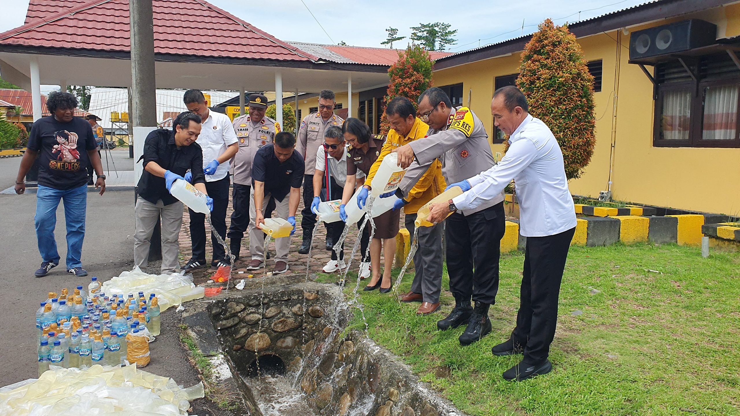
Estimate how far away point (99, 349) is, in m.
3.309
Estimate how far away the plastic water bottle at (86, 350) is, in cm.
333.0
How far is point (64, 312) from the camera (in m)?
3.631
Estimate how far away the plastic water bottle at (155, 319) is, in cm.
399.6
